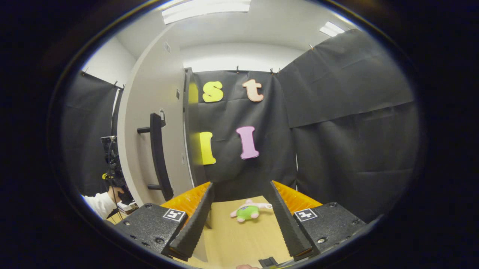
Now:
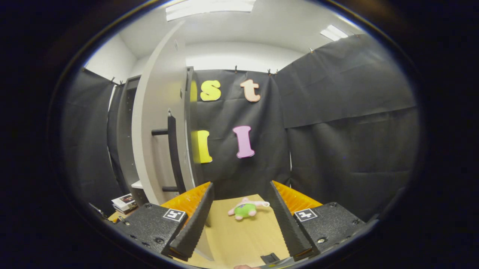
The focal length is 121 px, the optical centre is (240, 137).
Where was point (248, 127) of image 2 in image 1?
[252, 128]
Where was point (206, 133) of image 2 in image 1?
[209, 134]
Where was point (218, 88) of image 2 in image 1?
[220, 89]
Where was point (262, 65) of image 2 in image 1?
[265, 65]
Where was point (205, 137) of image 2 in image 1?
[208, 139]
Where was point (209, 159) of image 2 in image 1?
[213, 160]
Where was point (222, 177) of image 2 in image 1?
[226, 179]
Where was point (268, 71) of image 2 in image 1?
[271, 70]
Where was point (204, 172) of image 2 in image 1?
[207, 174]
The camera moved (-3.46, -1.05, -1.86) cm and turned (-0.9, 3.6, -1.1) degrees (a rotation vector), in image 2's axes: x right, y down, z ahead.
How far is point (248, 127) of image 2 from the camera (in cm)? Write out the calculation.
Same point in image 1: (252, 128)
Lens distortion: small
With the camera's turn undone = (252, 128) rotated by (0.9, -3.6, 1.1) degrees = (245, 126)
Shift in x = 245 - 248 = -3 px, too small to triangulate
Depth: about 110.1 cm
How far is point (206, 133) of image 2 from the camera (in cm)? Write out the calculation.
Same point in image 1: (209, 134)
Lens distortion: small
With the camera's turn undone = (209, 134) rotated by (0.9, -3.6, 1.1) degrees = (201, 131)
Shift in x = 201 - 206 = -5 px, too small to triangulate
Depth: about 104.2 cm
